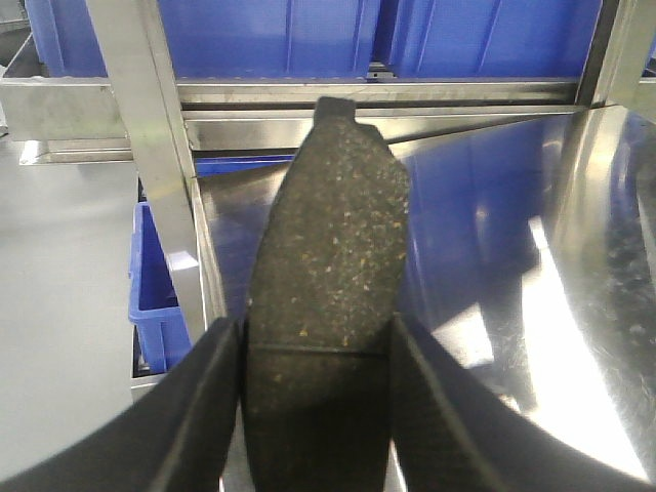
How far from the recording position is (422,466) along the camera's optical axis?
0.294 feet

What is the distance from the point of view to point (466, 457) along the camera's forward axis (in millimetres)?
68

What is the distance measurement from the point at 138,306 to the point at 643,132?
0.78 m

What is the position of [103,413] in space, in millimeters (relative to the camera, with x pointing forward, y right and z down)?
(1286, -538, 477)

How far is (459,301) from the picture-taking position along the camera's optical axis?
424 mm

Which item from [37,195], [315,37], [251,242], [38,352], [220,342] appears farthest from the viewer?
[37,195]

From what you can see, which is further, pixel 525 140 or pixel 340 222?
pixel 525 140

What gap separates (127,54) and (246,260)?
24.5 centimetres

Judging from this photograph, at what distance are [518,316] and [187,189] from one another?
40.4 centimetres

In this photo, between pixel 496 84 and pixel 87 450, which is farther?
pixel 496 84

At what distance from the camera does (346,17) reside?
27.43 inches

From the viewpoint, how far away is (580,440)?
1.047ft

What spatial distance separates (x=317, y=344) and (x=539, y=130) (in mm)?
646

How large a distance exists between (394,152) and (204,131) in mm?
235

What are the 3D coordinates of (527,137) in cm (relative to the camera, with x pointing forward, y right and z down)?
(65.4, 27.1, -11.2)

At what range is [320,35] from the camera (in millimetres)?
703

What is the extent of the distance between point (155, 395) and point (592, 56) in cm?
77.8

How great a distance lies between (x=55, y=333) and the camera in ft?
4.99

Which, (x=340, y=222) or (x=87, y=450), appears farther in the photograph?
(x=340, y=222)

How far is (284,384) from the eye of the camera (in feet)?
0.36

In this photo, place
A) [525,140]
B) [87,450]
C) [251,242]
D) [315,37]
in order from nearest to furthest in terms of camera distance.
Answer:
[87,450] → [251,242] → [525,140] → [315,37]

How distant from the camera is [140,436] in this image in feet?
0.24

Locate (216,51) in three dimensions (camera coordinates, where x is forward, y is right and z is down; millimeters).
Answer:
(684, -134, -233)
